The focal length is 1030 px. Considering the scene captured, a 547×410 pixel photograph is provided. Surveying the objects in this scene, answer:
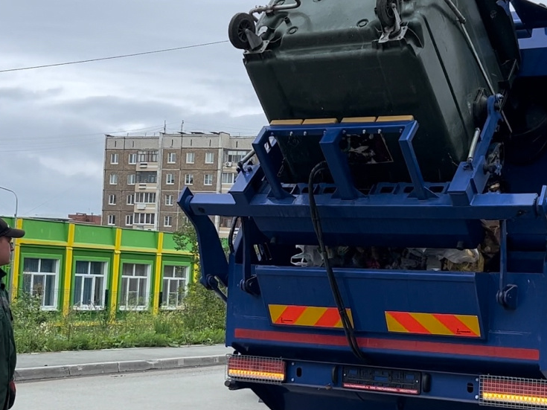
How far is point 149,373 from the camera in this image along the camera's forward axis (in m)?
15.3

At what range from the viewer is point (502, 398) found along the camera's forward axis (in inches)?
213

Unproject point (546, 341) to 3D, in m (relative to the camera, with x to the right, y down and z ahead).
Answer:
(1.43, 0.71, 5.27)

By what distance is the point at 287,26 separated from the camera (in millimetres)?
5830

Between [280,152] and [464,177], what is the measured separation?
1251mm

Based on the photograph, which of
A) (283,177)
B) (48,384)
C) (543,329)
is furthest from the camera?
(48,384)

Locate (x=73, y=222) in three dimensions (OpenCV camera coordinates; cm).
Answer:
(-1034, 95, 5420)

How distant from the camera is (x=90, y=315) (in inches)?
869

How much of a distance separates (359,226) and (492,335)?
0.96 m

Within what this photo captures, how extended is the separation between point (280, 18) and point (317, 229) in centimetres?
122

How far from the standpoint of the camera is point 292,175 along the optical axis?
20.2 ft

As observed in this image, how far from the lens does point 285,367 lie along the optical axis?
6.25m

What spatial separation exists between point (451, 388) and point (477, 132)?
1440mm

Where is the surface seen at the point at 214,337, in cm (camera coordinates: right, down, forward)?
(-118, 267, 2075)

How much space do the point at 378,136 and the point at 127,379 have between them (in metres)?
9.36

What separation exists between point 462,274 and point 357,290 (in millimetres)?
669

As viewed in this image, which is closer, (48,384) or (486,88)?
(486,88)

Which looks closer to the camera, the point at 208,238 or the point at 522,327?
the point at 522,327

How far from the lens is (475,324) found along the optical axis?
17.8ft

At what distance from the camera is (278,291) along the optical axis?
607 cm

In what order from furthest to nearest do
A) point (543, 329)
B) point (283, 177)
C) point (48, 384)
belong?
point (48, 384)
point (283, 177)
point (543, 329)

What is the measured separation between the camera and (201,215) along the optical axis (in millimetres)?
6365

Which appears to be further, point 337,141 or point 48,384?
point 48,384
